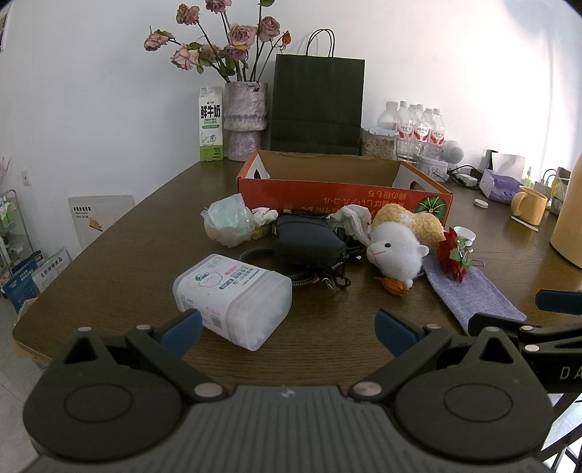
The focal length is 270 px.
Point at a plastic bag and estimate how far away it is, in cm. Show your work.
Position in the image: (229, 224)
Opposite edges: (206, 231), (251, 213)
Size in the image = sqrt((251 - 206)^2 + (231 - 213)^2) = 48 px
Physical size: about 5.8 cm
Distance from the camera = focal length * physical size / size in the image = 270 * 5.8 / 48 = 32.6 cm
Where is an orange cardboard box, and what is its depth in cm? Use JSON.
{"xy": [279, 181], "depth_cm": 35.8}
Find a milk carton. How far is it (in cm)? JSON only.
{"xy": [211, 96], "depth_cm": 69.9}
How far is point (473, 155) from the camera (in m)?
0.803
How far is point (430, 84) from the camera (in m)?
0.704
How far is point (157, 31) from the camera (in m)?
0.509
